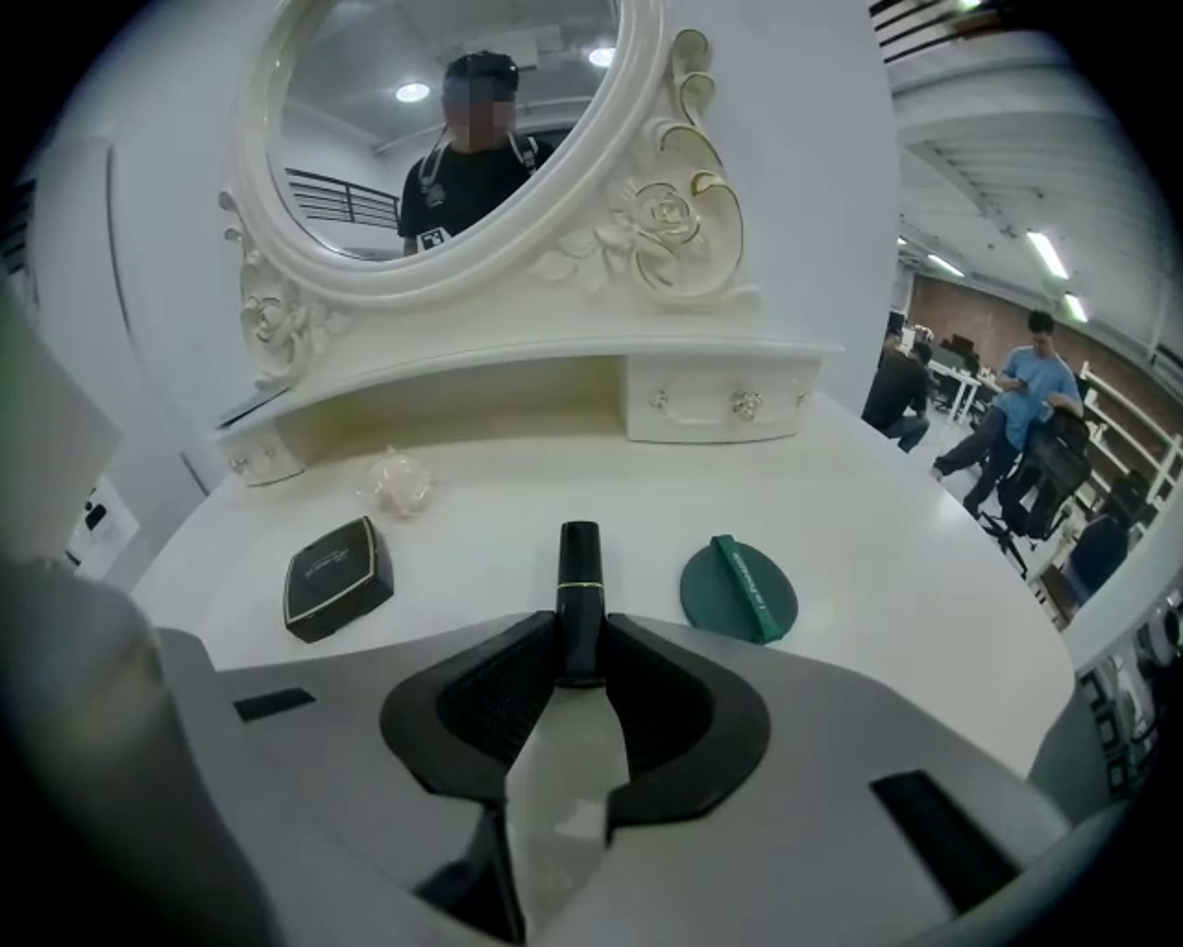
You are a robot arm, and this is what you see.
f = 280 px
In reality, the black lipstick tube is 20 millimeters wide.
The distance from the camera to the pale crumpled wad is 166 millimeters.
